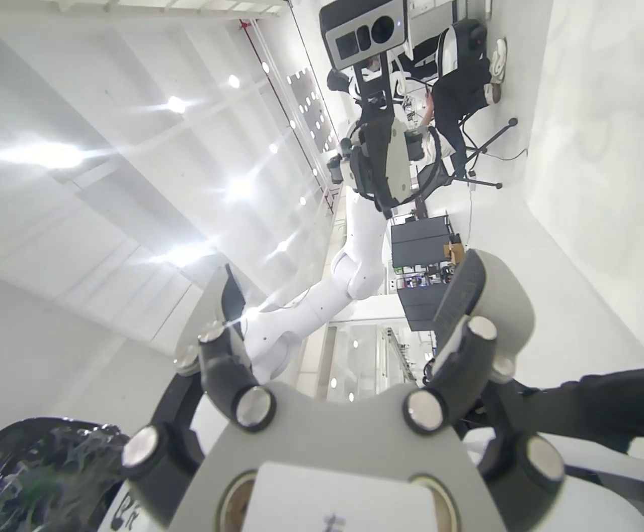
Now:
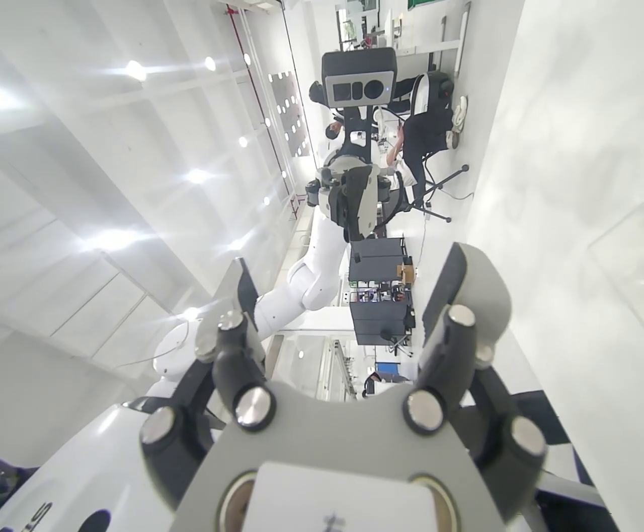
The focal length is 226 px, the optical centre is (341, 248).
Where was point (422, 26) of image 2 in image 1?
out of view
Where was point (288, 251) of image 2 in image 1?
[329, 246]
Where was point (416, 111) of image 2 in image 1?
[445, 71]
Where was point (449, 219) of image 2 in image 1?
[499, 185]
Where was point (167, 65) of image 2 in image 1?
[199, 92]
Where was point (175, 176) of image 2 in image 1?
[222, 192]
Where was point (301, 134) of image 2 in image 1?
[326, 128]
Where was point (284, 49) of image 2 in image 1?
[298, 47]
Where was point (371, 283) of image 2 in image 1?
[417, 267]
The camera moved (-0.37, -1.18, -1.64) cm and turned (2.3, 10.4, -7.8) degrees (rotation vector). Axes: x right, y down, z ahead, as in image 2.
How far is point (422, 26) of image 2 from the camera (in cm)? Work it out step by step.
Match in image 1: out of view, so can't triangulate
Depth ≈ 304.6 cm
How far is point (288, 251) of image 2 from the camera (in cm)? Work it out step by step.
Match in image 1: (329, 246)
Lens distortion: small
With the camera's turn undone = (329, 246) rotated by (-2.3, -10.4, 7.8) degrees = (287, 251)
Disparity in x = 287 − 288 = -1 px, too small to triangulate
Depth ≈ 643.1 cm
